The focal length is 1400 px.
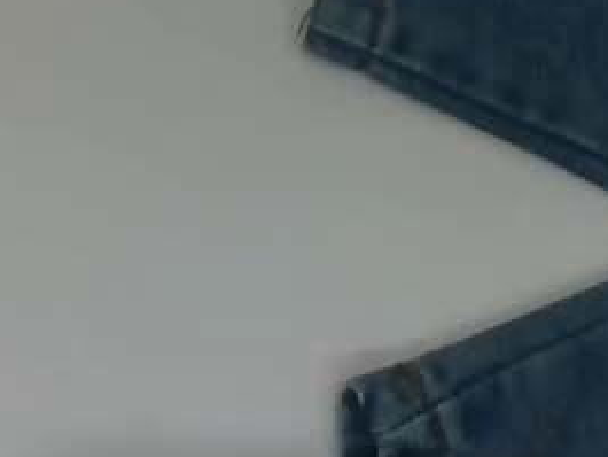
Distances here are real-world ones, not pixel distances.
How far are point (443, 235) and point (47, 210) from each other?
3.99 inches

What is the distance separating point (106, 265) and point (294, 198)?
51 millimetres

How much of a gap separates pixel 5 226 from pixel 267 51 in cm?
8.3

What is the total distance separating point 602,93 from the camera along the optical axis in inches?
14.19

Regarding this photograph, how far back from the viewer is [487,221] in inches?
14.22

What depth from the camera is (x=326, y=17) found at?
363 mm

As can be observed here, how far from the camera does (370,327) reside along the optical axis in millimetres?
350

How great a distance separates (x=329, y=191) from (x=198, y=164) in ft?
0.11

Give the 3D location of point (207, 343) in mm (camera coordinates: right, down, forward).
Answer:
(-24, 29, 351)

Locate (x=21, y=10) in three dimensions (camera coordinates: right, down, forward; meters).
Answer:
(-0.075, -0.058, 0.379)

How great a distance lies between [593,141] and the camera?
0.36 metres

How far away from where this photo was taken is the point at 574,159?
0.36 m

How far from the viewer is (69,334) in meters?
0.35

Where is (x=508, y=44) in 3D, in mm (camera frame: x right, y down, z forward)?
(53, -48, 364)

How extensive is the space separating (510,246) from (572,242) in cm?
1.6

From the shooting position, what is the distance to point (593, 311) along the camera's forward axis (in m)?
0.33

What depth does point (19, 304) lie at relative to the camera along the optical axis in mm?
352

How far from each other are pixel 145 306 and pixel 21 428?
0.137 feet
